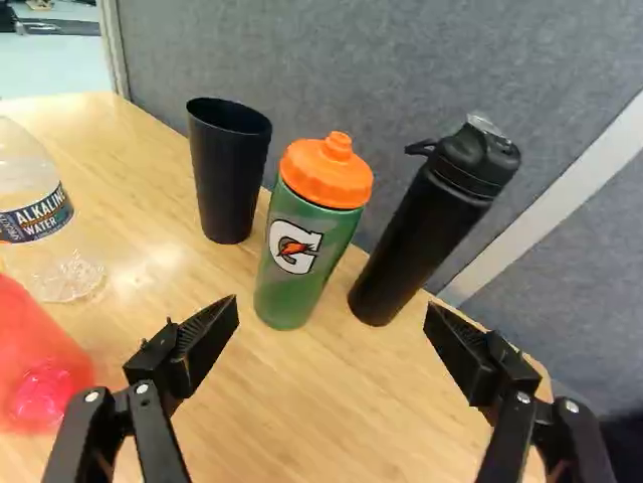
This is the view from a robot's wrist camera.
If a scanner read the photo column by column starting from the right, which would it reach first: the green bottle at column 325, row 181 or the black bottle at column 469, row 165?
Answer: The black bottle.
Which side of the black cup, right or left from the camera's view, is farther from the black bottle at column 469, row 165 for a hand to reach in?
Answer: Left.
